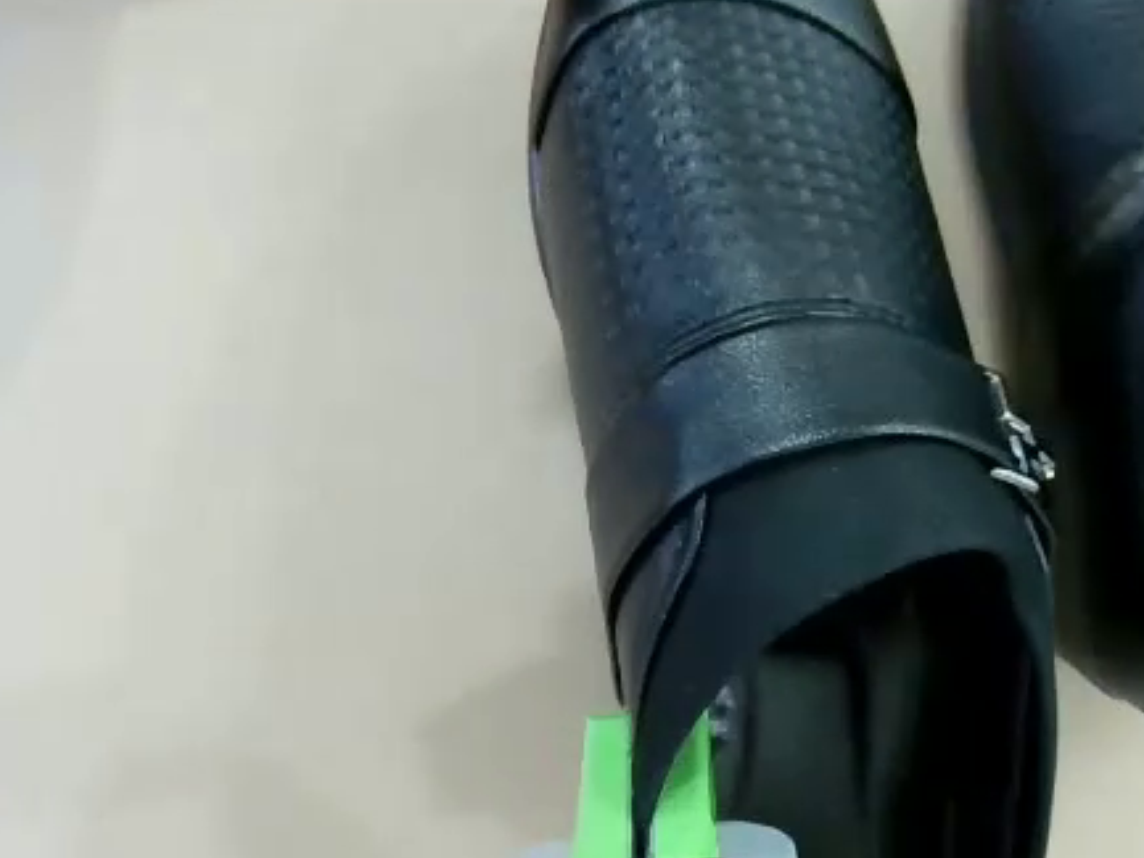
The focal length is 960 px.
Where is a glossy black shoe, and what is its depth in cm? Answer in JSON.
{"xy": [817, 521], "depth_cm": 11.7}
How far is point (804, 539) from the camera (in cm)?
11.7
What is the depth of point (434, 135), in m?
0.232
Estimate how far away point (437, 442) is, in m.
0.239
